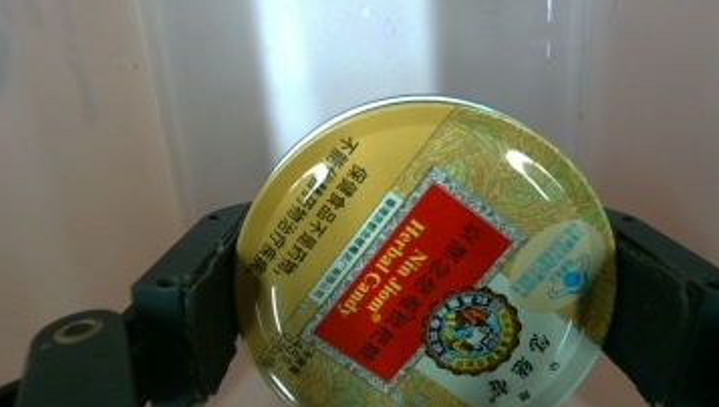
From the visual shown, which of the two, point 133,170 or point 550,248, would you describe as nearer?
point 550,248

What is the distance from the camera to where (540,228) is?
0.07 metres

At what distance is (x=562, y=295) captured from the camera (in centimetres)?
7.0

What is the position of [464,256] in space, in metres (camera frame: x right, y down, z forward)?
(0.017, 0.008, 0.069)

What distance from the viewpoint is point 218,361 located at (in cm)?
6.6

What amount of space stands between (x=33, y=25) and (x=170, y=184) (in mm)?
66

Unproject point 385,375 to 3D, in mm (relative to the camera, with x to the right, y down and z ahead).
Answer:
(5, 29, 75)

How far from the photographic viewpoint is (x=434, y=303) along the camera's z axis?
0.07 m

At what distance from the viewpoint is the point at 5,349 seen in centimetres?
17.7

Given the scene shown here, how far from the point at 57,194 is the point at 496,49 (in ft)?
0.54

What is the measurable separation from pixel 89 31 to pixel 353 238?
13.2cm

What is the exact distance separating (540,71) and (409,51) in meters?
0.04

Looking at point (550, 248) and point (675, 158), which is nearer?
point (550, 248)

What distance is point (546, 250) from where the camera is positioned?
0.07 m

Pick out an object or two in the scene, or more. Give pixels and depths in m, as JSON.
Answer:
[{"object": "tin", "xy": [427, 270], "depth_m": 0.070}]

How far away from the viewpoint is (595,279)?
2.74 inches

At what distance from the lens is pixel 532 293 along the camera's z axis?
0.07 meters

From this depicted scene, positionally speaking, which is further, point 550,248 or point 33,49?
point 33,49
